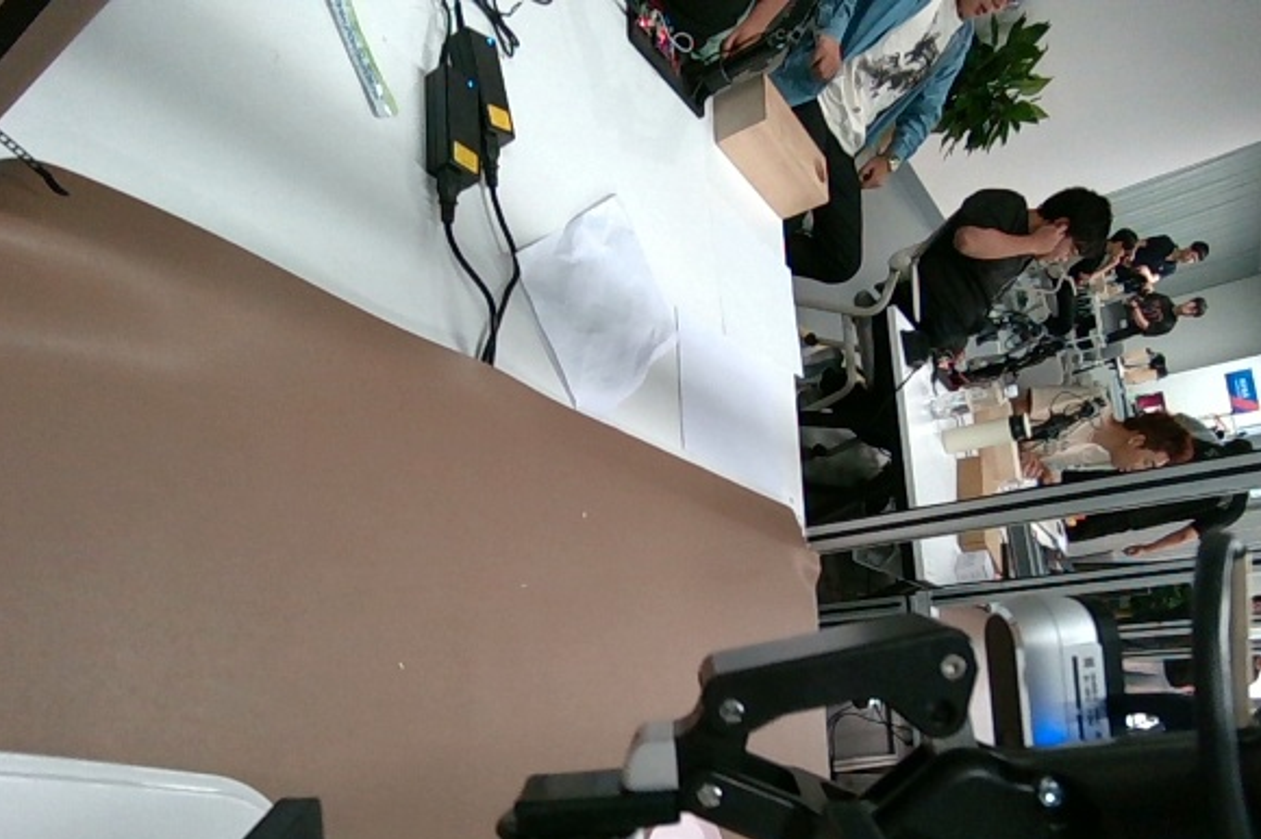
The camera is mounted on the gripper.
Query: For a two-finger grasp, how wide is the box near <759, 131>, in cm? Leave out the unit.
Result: 12.4
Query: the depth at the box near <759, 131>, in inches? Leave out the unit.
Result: 51.1
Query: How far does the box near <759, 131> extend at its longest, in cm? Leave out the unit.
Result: 24.3
